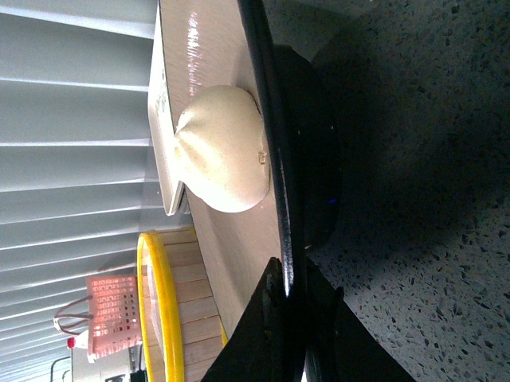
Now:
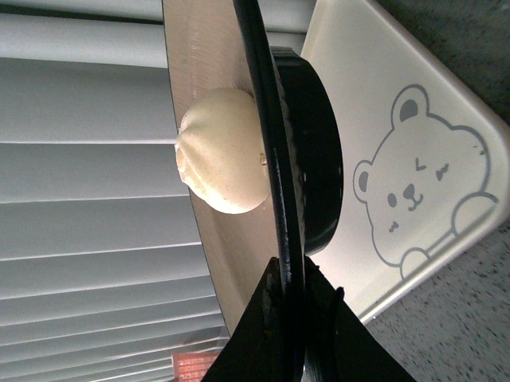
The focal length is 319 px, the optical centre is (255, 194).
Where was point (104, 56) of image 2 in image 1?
out of view
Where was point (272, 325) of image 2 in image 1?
on the gripper
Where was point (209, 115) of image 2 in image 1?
moved
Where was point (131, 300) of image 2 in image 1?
[35, 212]
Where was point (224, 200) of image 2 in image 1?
moved
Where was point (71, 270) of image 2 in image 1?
out of view
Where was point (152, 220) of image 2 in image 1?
[49, 115]
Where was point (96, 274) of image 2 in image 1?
out of view
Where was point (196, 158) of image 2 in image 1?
moved
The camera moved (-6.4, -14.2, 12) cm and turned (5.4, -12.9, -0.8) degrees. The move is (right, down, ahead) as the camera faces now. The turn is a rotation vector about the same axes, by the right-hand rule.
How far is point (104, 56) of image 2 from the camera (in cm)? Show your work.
In image 1: out of view, so can't triangulate
Depth ≈ 31.0 cm
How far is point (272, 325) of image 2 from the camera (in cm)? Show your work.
In image 1: it moves with the camera, so can't triangulate
Depth ≈ 6.9 cm
